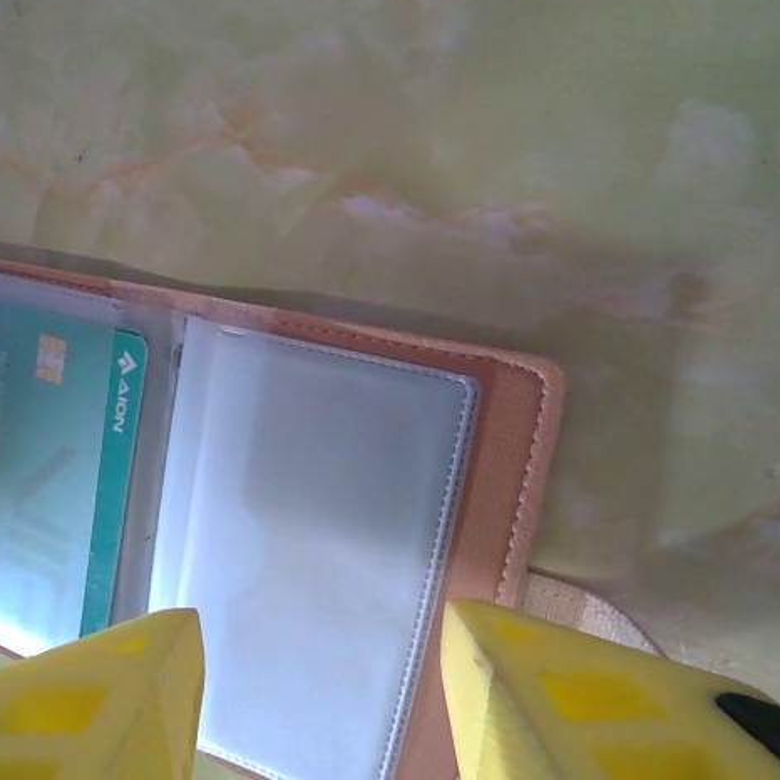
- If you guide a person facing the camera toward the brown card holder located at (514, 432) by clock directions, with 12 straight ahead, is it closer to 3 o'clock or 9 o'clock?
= 9 o'clock
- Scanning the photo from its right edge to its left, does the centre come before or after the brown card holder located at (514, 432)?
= after
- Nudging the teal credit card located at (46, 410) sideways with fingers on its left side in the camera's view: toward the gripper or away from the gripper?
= toward the gripper
